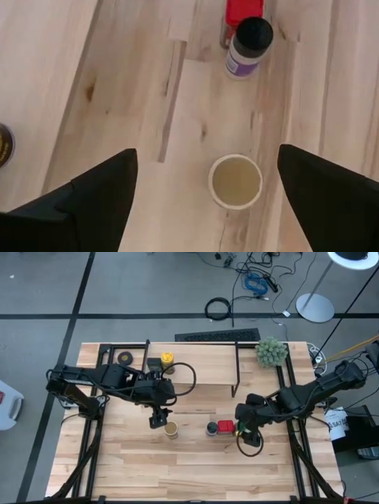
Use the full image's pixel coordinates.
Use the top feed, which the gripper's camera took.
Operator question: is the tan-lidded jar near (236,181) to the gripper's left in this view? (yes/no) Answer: no
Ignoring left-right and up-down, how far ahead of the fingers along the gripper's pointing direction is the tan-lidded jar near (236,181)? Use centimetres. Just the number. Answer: 14.4
